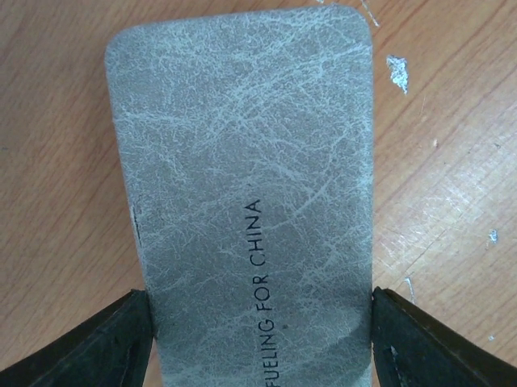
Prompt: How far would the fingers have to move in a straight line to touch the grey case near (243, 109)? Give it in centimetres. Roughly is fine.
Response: 6 centimetres

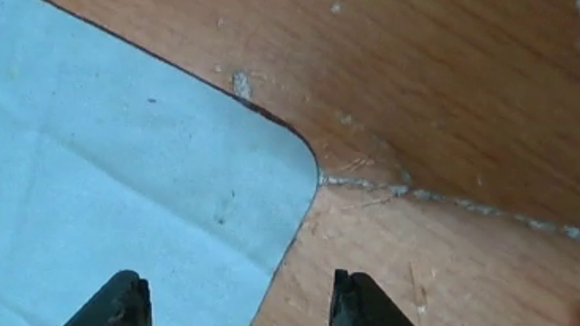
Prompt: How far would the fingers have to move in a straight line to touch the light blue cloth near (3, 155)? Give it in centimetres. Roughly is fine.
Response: 8 centimetres

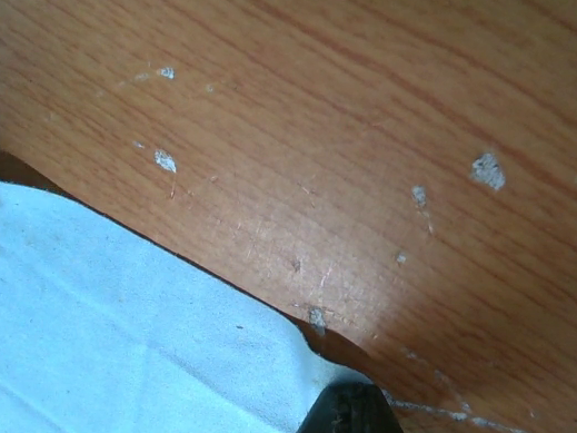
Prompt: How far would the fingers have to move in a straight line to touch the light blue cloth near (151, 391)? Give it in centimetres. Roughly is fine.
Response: 6 centimetres

